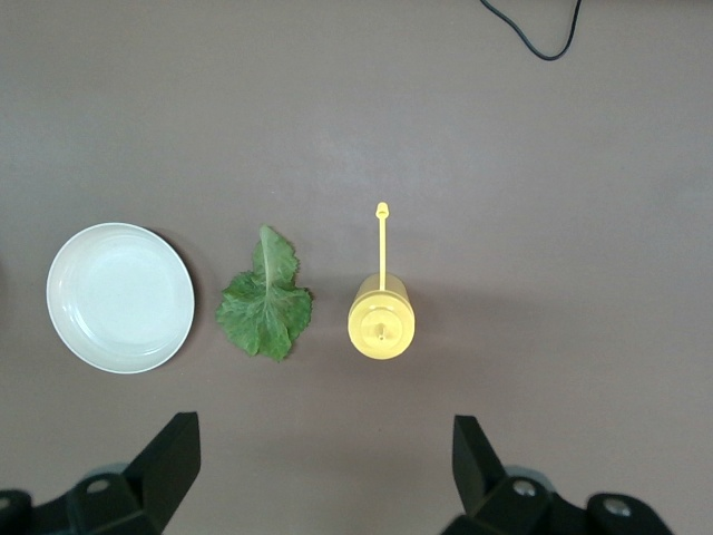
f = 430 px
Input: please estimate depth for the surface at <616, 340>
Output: 544 millimetres
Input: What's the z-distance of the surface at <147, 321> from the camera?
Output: 575 millimetres
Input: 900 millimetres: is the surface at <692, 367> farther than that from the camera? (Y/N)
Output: N
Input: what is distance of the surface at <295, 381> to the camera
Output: 577 millimetres
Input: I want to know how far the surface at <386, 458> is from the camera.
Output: 578 millimetres
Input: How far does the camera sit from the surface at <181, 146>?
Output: 553 millimetres
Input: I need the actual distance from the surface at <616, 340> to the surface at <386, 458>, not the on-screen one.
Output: 336 millimetres
